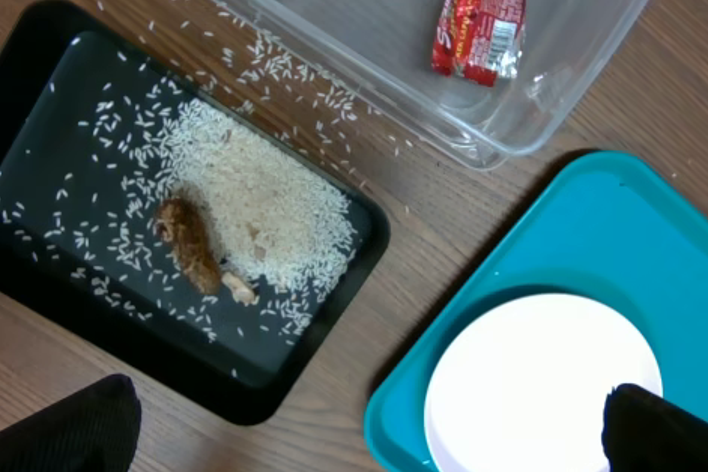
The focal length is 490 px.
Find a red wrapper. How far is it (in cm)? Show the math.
Position in the image: (484, 8)
Edge pixels: (444, 11), (522, 25)
Apparent span = √((522 − 444)² + (25 − 11)²) = 79 px
Actual span ≈ 5.4 cm
Distance = focal length × actual span ÷ apparent span = 490 × 5.4 ÷ 79 = 33.5 cm
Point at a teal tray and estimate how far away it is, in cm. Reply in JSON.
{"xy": [611, 242], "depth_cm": 37.8}
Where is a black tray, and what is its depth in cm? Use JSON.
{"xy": [20, 145], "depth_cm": 34.0}
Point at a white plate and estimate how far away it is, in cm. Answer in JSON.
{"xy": [531, 369], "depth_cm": 38.7}
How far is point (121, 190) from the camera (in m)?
0.347
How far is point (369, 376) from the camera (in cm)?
38.4
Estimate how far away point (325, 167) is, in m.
0.358
